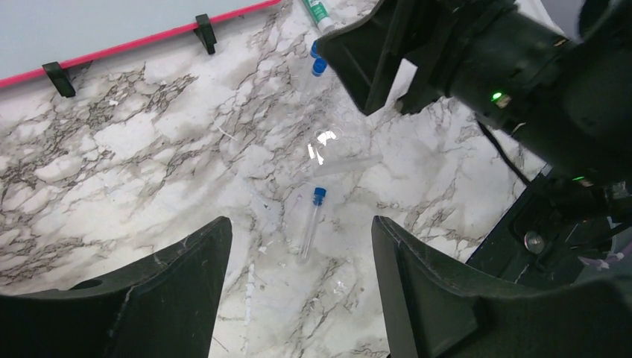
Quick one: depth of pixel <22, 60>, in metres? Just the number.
0.297

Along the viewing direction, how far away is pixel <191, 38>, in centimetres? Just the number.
38.0

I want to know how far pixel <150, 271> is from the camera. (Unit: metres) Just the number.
0.083

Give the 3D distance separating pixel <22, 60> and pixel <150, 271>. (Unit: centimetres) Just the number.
34.3

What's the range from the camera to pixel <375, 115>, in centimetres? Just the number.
41.7

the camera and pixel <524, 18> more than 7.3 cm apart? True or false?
True.

